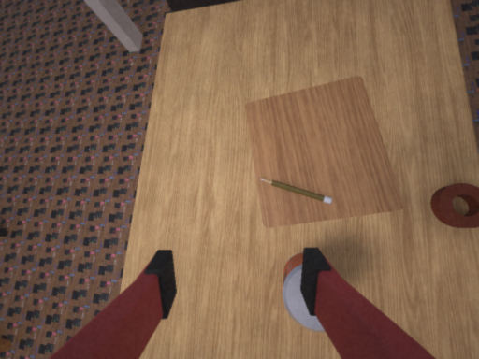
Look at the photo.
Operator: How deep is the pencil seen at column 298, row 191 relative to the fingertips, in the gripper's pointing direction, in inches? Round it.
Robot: 10
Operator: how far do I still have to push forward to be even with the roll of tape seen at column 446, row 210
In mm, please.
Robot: 195
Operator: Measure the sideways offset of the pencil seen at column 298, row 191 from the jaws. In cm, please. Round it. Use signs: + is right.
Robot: 11
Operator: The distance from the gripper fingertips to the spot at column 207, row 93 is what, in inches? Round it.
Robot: 17
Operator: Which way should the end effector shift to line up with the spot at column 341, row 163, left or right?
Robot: right
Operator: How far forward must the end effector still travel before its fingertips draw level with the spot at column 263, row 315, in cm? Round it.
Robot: 19
